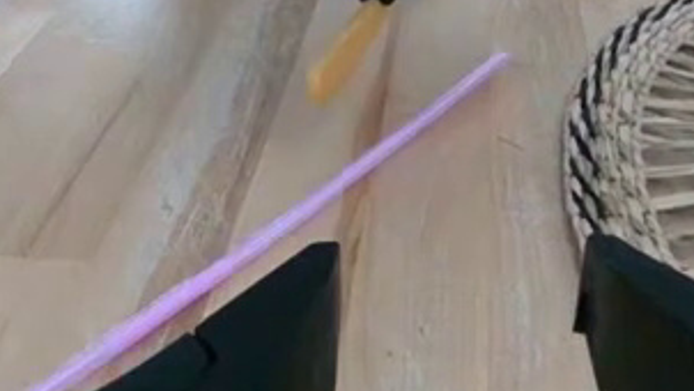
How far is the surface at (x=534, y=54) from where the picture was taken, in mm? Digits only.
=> 356
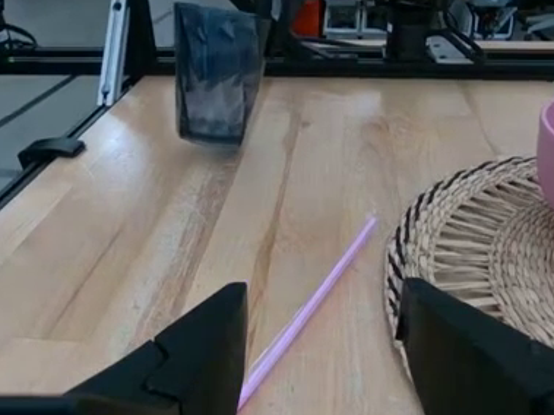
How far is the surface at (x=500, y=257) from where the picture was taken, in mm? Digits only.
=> 312
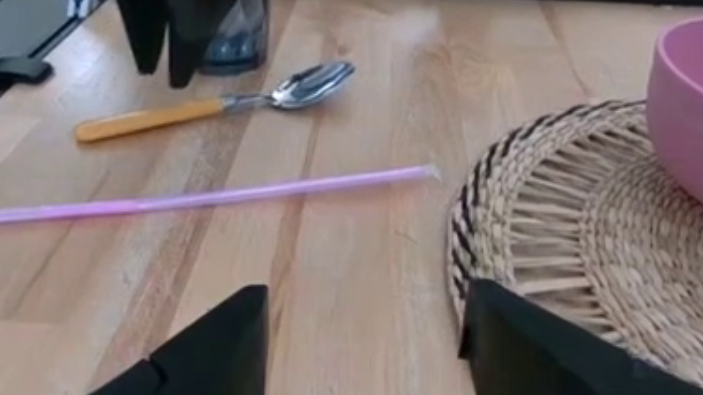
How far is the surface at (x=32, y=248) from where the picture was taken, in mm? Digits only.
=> 294
